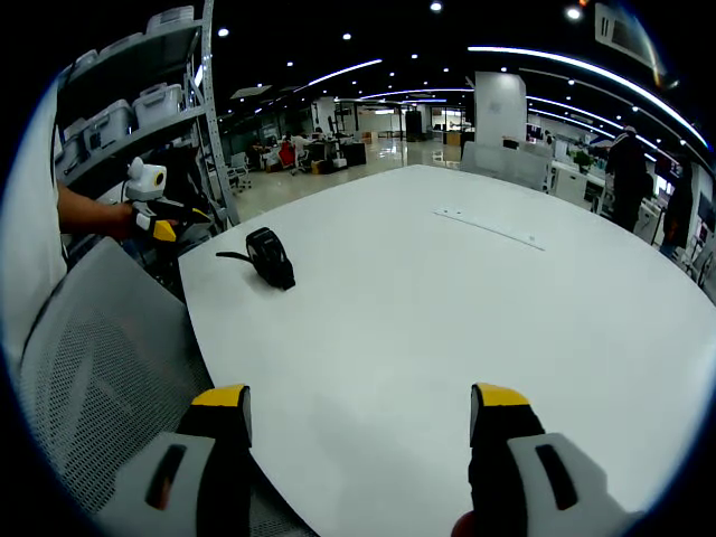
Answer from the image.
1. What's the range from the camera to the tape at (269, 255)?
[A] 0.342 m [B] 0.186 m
A
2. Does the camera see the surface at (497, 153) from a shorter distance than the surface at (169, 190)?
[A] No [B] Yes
A
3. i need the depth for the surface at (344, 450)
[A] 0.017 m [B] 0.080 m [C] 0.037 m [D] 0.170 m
D
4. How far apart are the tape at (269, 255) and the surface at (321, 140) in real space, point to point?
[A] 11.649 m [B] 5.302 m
B
